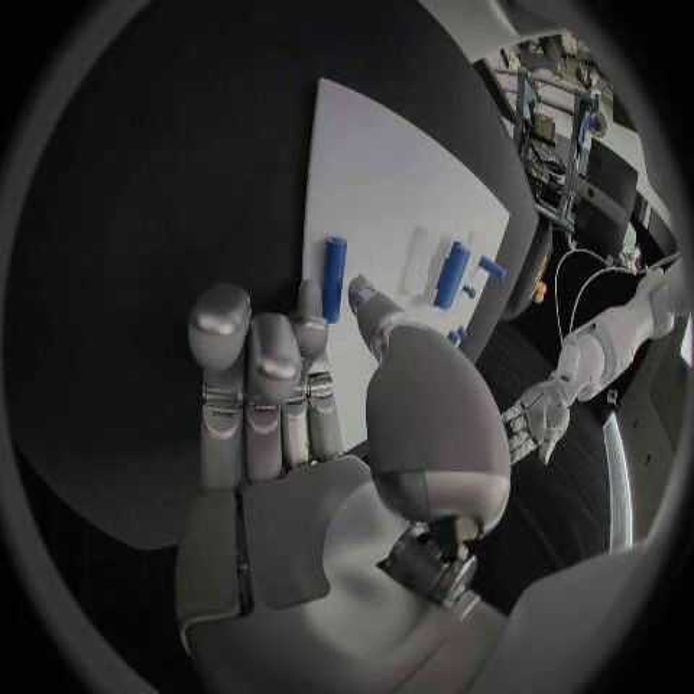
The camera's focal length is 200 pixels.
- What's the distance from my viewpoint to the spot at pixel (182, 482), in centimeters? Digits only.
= 16.7
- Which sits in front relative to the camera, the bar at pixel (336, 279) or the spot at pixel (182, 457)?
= bar at pixel (336, 279)
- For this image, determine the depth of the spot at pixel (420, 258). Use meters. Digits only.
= 0.174
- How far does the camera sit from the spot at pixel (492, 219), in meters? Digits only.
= 0.213
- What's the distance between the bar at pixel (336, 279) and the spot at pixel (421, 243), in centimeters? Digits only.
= 10.1
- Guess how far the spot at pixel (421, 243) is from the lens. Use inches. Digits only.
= 6.6
